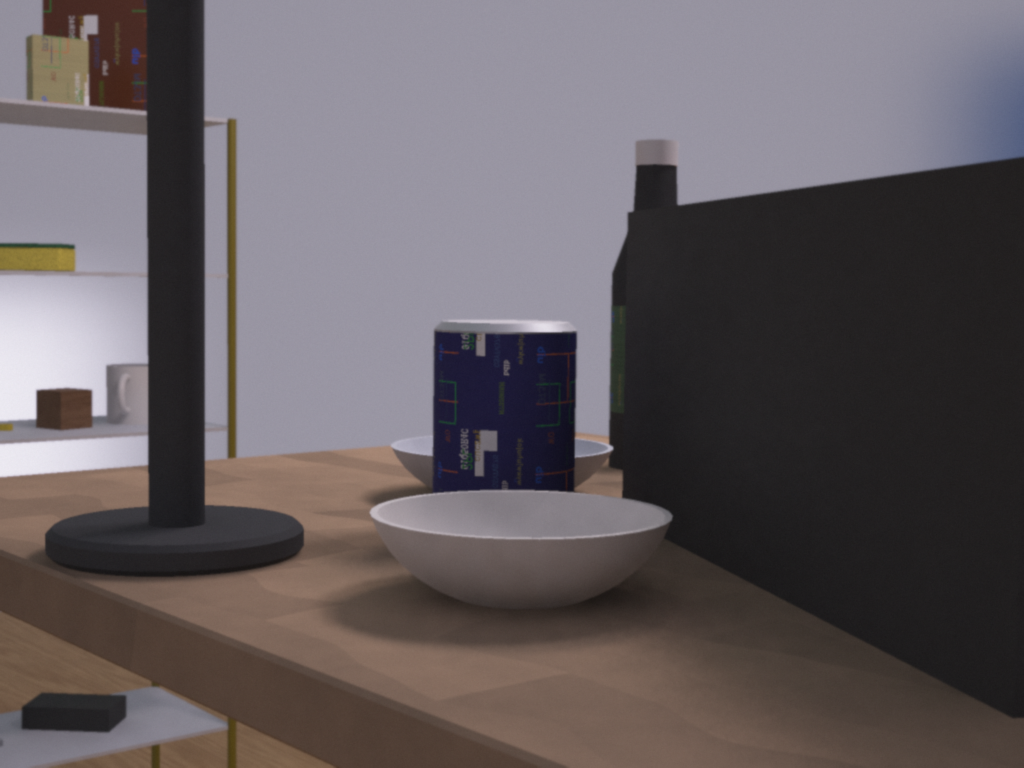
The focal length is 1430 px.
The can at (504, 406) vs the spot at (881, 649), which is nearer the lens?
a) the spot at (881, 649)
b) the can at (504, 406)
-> a) the spot at (881, 649)
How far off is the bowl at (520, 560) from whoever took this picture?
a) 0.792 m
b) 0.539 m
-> b) 0.539 m
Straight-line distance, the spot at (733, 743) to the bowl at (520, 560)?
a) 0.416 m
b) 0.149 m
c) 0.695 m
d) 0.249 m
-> b) 0.149 m
